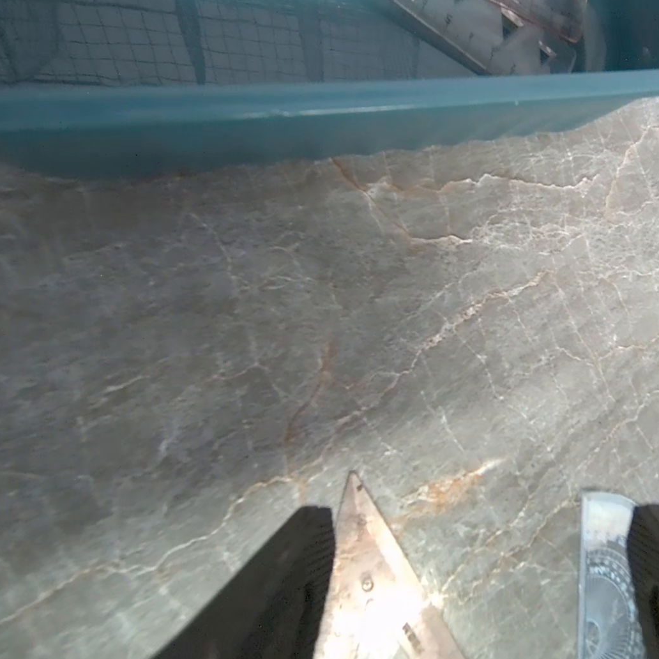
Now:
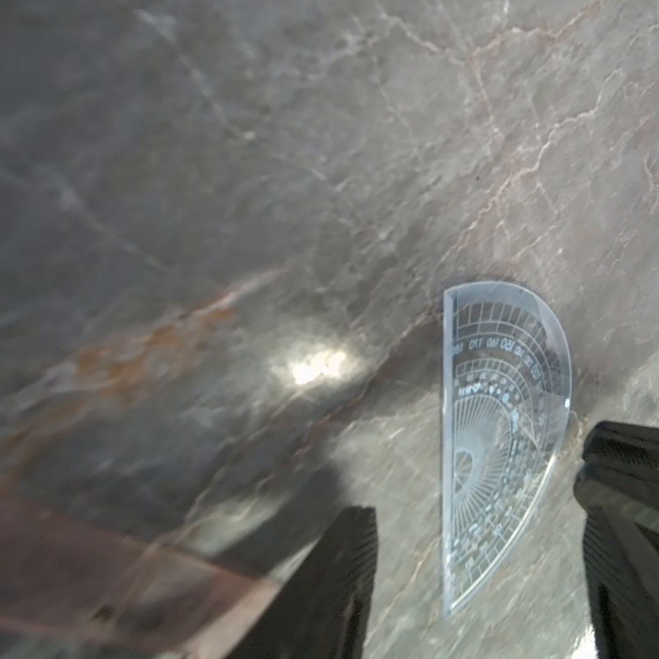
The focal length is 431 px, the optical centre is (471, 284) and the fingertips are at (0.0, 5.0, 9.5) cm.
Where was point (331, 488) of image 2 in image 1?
[506, 608]
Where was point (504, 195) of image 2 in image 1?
[616, 433]
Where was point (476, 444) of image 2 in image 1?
[599, 617]
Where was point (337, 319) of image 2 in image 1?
[523, 492]
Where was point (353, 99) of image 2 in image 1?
[541, 383]
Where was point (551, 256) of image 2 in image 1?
[650, 478]
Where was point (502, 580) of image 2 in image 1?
out of view
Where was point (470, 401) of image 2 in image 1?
[596, 579]
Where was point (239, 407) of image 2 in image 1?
[475, 530]
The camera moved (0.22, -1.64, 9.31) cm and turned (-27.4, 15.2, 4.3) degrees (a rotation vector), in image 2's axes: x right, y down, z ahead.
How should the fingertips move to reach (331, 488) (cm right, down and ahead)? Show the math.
Match in image 1: (506, 608)
Lens distortion: small, but non-square pixels can throw off triangulation
Estimated depth ≈ 9.6 cm
Right of the camera ≈ -3.1 cm
Down from the camera ≈ 4.3 cm
From the fingertips = (right, down, depth) − fingertips = (-3.1, 4.3, 9.6) − (0.0, 5.0, 9.5) = (-3.1, -0.7, 0.1) cm
If I closed now, would that point be between the fingertips? maybe
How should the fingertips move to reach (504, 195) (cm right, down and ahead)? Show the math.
Match in image 1: (616, 433)
Lens distortion: small, but non-square pixels can throw off triangulation
Estimated depth ≈ 10.9 cm
Right of the camera ≈ 0.8 cm
Down from the camera ≈ -2.1 cm
From the fingertips = (right, down, depth) − fingertips = (0.8, -2.1, 10.9) − (0.0, 5.0, 9.5) = (0.8, -7.1, 1.4) cm
If I closed now, would that point be between the fingertips? no
